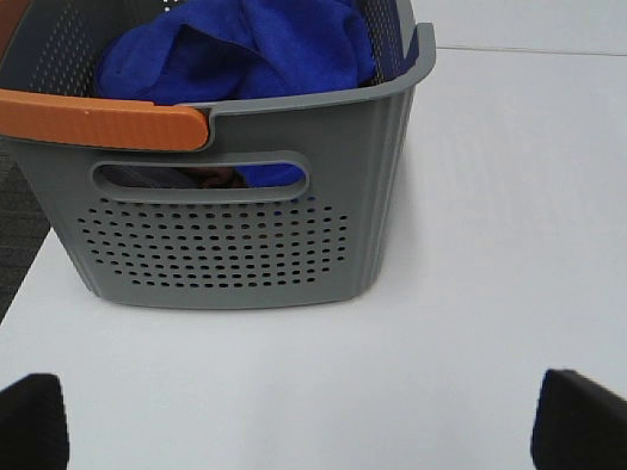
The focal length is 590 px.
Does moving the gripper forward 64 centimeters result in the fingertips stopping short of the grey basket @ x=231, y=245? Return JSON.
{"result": false}
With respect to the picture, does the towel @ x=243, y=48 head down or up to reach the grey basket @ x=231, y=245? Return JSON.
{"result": "down"}
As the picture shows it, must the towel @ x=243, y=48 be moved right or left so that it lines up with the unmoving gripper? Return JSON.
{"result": "right"}
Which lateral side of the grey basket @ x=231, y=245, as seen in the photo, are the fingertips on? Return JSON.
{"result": "right"}
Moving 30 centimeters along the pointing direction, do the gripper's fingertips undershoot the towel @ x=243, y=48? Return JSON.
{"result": true}
